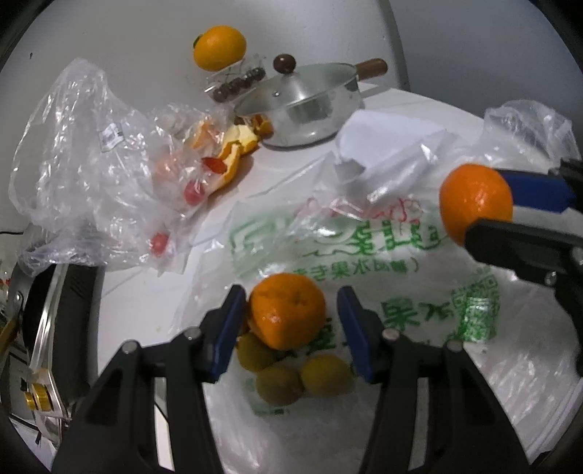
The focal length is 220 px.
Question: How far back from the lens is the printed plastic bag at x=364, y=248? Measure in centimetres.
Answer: 14.9

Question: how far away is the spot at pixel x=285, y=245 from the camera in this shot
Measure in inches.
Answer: 5.4

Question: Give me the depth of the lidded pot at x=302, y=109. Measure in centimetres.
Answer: 21.4

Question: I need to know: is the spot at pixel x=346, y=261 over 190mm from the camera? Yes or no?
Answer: no

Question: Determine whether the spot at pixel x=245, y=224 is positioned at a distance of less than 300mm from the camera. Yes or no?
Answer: yes

